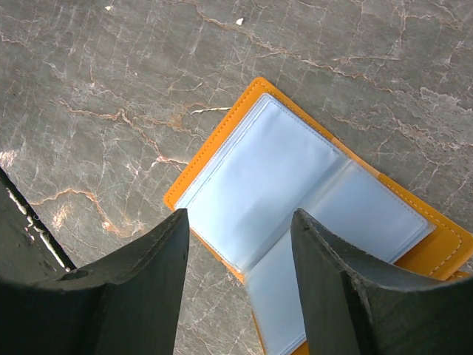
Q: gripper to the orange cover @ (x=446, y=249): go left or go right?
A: Right.
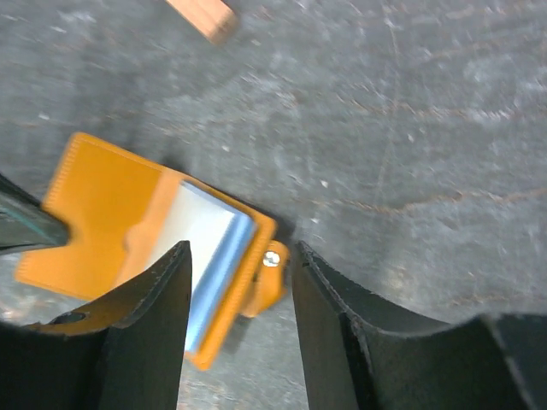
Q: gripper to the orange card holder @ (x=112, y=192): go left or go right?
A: Left.
